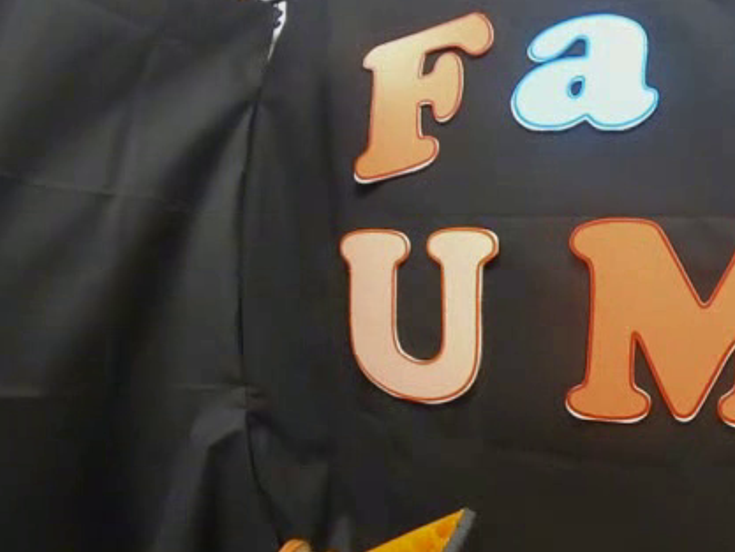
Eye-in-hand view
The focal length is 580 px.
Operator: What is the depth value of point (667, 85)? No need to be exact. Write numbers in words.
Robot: Fifty centimetres
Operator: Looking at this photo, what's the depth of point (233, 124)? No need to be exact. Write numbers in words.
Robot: Eighty-seven centimetres
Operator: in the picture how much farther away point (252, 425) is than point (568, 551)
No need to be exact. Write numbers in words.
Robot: Thirty-one centimetres
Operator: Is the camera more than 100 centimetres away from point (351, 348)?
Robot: No
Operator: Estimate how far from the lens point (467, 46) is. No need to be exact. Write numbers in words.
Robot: Sixty-five centimetres
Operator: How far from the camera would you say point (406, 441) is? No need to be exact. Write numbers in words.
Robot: Sixty-nine centimetres
